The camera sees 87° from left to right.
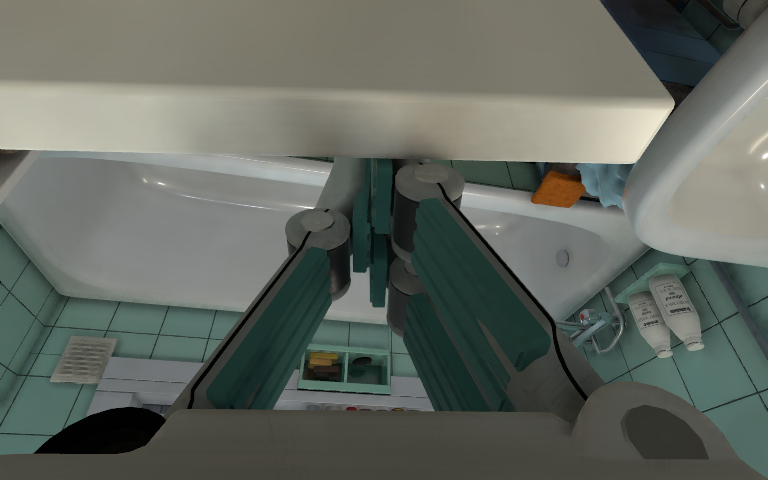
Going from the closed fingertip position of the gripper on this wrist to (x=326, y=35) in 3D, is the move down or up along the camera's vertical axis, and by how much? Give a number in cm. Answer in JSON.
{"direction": "up", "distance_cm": 2.9}

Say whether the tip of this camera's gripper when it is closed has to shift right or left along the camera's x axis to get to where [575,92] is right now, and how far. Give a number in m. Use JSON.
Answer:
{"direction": "right", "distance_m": 0.042}

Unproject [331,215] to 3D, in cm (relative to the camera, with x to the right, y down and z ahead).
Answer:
(-1.2, -0.6, 9.5)

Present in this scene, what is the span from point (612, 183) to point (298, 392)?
1.03m

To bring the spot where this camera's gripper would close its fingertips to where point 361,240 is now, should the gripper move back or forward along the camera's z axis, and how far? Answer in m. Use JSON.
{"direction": "back", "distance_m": 0.027}

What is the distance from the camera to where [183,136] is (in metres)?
0.09

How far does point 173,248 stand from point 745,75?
147.6 centimetres

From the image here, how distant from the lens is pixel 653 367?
3.489ft

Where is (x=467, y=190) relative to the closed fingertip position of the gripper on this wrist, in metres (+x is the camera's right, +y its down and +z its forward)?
(0.196, -0.097, 0.812)

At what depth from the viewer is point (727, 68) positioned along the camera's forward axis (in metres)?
0.46

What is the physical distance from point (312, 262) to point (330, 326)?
1.40 m

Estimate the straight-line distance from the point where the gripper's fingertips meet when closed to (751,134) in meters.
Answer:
0.78

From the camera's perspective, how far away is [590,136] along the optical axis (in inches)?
3.40

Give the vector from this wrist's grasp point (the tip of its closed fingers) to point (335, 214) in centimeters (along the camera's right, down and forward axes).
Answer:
(-0.8, 1.1, -3.2)

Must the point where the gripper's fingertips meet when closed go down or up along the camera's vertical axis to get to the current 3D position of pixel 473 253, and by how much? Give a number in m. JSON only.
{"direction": "down", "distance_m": 0.019}

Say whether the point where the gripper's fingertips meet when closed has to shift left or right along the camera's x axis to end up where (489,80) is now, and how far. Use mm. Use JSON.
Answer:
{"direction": "right", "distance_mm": 25}

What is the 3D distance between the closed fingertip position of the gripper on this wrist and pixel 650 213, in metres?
0.59

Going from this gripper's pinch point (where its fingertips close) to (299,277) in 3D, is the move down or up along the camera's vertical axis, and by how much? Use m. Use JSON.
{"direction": "down", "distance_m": 0.025}

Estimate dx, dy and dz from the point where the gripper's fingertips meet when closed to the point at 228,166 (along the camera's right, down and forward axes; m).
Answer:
(-0.329, -0.140, 0.746)

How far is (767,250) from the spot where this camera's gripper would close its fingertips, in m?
0.81
